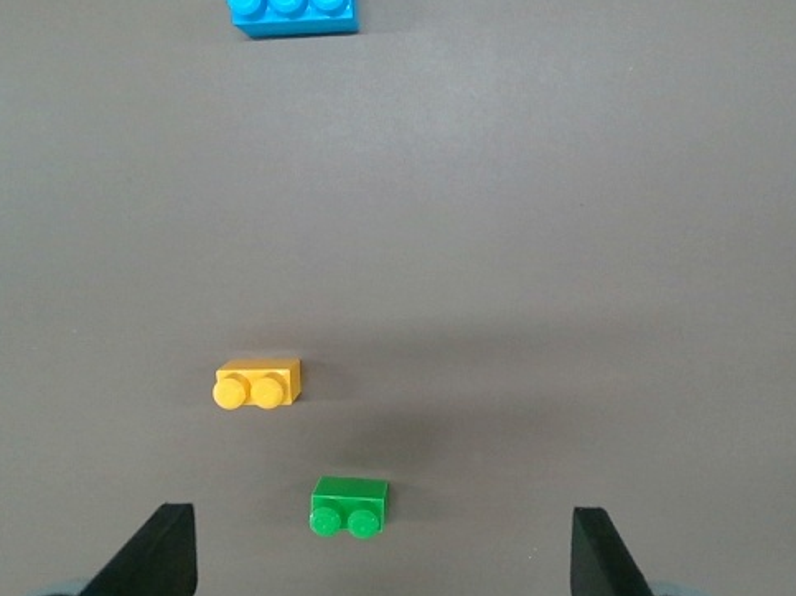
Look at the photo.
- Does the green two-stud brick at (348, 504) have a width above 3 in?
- no
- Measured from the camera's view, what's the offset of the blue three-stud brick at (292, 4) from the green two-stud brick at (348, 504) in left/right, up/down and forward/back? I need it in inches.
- left 1.4 in, then up 15.7 in, then back 2.4 in
